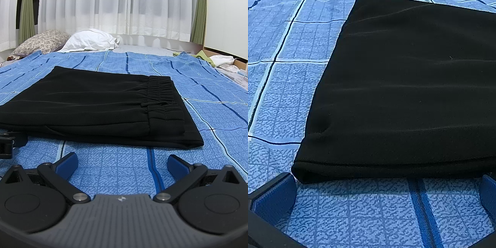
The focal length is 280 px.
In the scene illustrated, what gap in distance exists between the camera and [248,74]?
25.3 centimetres

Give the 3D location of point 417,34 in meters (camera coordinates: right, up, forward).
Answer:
(0.044, 0.086, 0.264)

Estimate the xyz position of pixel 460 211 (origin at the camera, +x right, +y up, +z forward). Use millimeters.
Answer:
(44, -45, 134)

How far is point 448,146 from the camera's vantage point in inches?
5.63

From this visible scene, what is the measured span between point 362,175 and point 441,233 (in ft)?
0.164

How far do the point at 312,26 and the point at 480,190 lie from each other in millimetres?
288

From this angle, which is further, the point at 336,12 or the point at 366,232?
the point at 336,12

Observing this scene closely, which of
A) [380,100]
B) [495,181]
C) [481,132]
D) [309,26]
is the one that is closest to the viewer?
[495,181]

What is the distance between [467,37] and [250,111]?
20.8cm

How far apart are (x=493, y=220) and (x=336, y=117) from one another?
0.104m

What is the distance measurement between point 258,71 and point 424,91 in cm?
16.5

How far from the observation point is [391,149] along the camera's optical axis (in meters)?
0.145

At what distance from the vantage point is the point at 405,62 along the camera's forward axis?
226 mm

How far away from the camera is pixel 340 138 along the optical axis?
153mm

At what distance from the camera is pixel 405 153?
0.144 m

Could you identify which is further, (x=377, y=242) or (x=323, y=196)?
(x=323, y=196)

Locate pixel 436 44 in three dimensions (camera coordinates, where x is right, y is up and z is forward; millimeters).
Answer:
(59, 73, 251)

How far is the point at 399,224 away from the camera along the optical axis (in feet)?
0.431

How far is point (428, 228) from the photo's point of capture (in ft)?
0.421

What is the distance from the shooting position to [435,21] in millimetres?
279

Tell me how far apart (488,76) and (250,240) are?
0.196 meters

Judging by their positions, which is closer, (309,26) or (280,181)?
(280,181)

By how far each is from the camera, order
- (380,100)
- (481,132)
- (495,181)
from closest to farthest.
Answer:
(495,181) < (481,132) < (380,100)
